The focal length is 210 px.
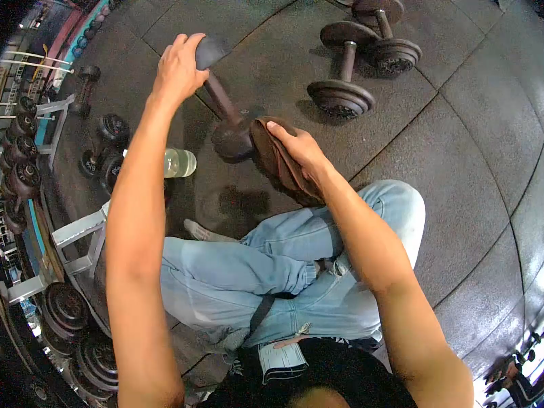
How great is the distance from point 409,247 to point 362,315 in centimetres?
16.9

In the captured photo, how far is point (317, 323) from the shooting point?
371 millimetres

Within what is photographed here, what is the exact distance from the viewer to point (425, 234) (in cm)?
43.9

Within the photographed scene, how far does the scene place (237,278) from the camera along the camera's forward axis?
423mm

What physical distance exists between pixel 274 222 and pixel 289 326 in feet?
0.781

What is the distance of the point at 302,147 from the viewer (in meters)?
0.342

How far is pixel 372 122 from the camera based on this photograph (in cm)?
42.9

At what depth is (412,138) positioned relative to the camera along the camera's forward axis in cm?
41.1

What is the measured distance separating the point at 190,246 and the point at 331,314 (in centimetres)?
32.9

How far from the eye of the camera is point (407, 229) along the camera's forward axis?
31.7 cm

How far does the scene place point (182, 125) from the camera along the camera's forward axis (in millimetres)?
520

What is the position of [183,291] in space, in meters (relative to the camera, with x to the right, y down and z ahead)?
(-0.183, 0.176, 0.374)

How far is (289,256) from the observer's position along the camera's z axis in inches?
18.10

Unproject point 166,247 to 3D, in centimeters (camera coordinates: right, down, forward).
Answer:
(-22.0, 9.0, 39.1)

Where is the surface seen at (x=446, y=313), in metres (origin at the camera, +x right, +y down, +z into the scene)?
(0.581, 0.375, 0.448)
